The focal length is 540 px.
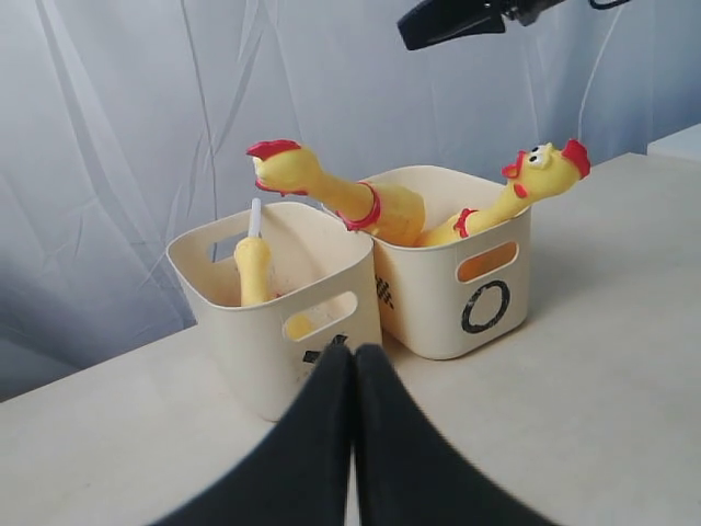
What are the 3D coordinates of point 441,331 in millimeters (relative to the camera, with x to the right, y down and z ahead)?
(98, 98, 568)

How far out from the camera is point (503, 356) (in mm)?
583

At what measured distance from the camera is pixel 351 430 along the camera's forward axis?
94mm

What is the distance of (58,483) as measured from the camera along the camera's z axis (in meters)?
0.52

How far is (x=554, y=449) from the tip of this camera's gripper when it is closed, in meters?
0.41

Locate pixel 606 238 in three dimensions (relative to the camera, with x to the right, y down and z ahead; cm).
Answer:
(37.0, 0.0, 78.3)

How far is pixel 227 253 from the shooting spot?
0.75 m

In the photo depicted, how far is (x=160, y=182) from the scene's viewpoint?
80.6 centimetres

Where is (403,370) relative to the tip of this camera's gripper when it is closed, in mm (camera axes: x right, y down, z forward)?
(58, 113, 468)

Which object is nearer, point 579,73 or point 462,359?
point 462,359

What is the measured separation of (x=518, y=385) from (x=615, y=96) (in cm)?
80.7

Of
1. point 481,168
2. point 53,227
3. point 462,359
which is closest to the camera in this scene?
point 462,359

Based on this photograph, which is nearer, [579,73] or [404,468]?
[404,468]

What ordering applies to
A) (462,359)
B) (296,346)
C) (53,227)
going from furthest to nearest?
(53,227) → (462,359) → (296,346)

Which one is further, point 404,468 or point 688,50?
point 688,50

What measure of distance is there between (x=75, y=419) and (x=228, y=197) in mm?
385

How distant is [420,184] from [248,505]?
724 mm

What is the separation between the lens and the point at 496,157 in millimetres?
1047

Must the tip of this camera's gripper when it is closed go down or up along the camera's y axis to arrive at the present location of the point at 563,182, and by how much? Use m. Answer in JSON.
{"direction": "up", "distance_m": 0.080}

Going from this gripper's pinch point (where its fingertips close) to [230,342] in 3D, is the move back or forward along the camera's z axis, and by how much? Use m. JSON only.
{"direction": "forward", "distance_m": 0.390}

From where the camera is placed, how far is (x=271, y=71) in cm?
82.8

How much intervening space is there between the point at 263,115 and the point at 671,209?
2.115 ft

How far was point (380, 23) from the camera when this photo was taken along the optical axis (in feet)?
2.88

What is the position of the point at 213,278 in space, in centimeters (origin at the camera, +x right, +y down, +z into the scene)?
(-17.5, 5.2, 69.3)

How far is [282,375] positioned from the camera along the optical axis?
1.679 feet

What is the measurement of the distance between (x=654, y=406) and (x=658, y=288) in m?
0.21

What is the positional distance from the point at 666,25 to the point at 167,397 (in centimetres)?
114.6
